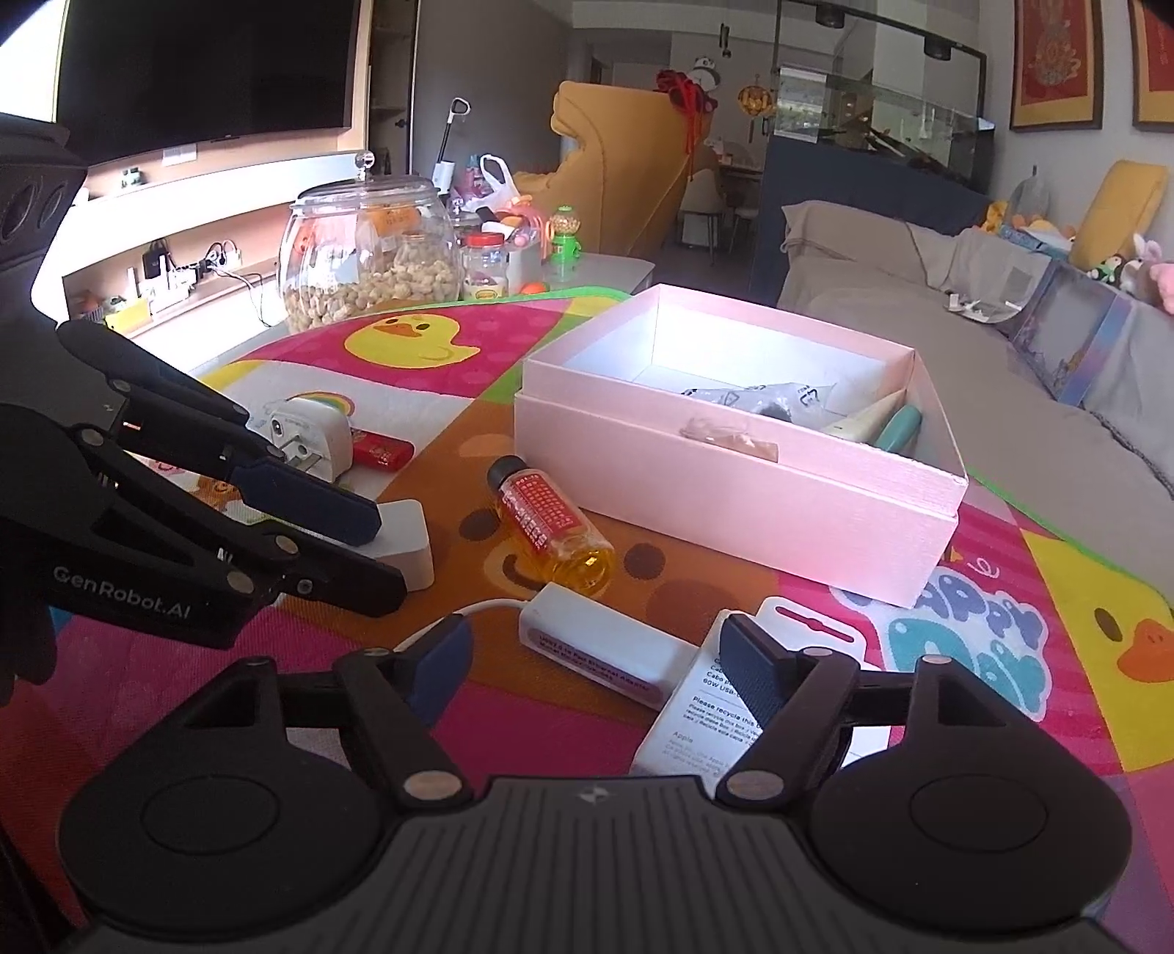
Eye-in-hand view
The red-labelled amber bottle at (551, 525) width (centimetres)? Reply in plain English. The red-labelled amber bottle at (551, 525) is roughly 2.6 centimetres across.
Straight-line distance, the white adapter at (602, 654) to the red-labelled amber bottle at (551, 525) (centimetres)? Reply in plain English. Straight-line distance, the white adapter at (602, 654) to the red-labelled amber bottle at (551, 525): 5.7 centimetres.
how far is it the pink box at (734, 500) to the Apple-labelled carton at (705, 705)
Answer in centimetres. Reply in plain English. Measured point to point, the pink box at (734, 500) and the Apple-labelled carton at (705, 705) are 10.0 centimetres apart.
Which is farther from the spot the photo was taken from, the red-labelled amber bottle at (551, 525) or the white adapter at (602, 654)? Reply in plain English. Measured from the camera, the farther of the red-labelled amber bottle at (551, 525) and the white adapter at (602, 654) is the red-labelled amber bottle.
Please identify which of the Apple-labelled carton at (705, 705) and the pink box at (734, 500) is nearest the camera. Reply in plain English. Of the two, the Apple-labelled carton at (705, 705) and the pink box at (734, 500), the one nearest the camera is the Apple-labelled carton.
